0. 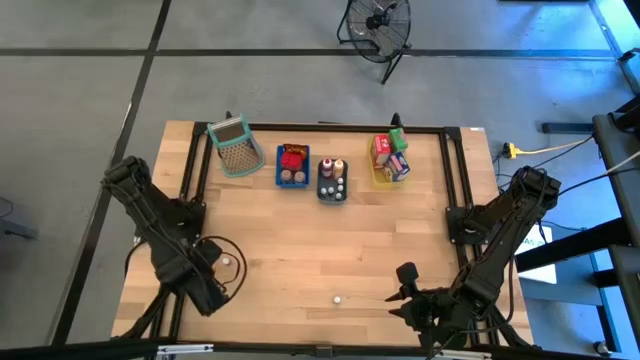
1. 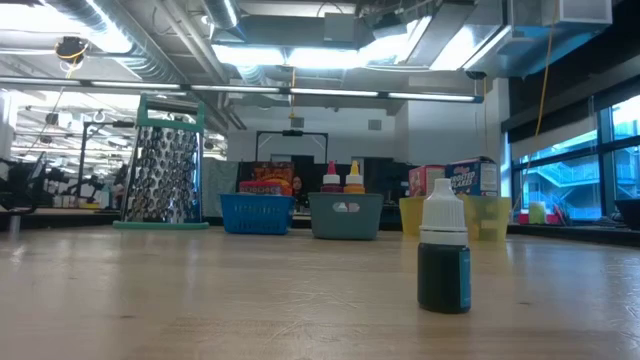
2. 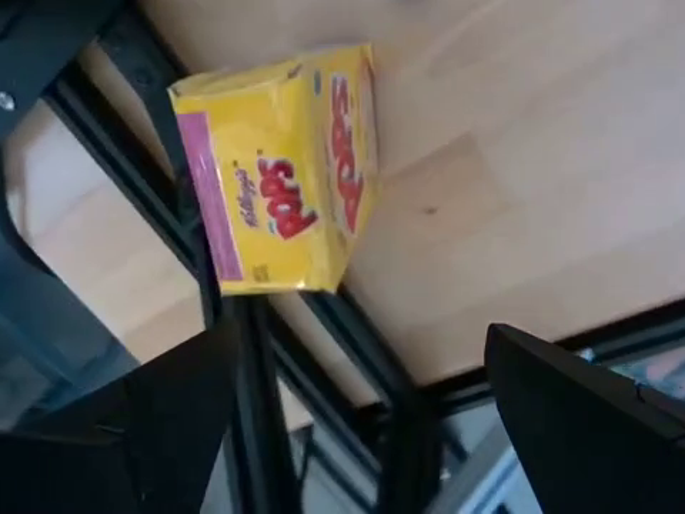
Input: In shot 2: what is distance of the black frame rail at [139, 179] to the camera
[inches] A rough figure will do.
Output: 10
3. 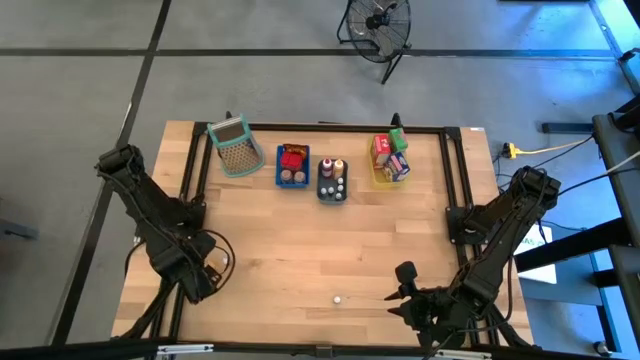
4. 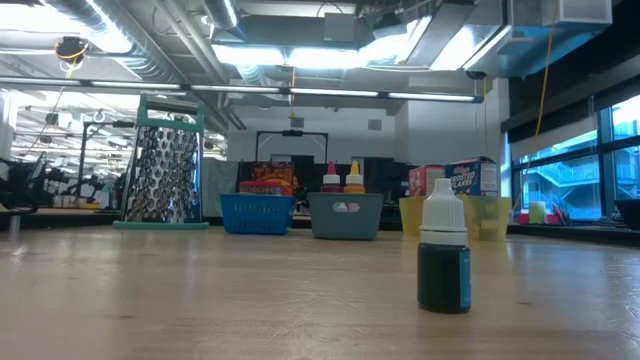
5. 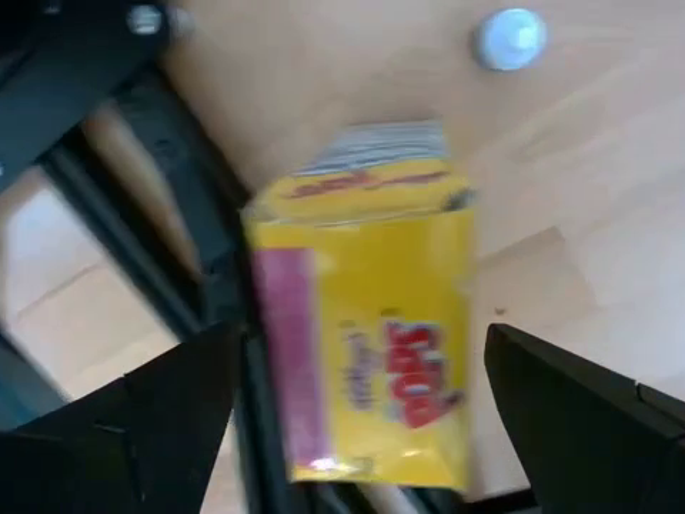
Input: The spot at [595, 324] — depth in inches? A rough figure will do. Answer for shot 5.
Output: 9
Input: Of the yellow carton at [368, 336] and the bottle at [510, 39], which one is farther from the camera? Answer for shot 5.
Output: bottle
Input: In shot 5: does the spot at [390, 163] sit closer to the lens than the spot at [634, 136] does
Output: Yes
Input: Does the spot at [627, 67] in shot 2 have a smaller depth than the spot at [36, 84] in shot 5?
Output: No
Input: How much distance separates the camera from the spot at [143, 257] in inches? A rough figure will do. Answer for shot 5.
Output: 9
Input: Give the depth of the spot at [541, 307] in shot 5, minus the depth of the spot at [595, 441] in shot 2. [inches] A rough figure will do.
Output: 6
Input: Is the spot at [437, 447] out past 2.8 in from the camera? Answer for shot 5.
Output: Yes
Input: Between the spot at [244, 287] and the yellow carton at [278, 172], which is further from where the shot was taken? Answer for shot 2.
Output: spot at [244, 287]
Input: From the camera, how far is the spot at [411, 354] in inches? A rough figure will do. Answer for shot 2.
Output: 12
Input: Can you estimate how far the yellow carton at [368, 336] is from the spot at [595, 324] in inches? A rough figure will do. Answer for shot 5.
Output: 7
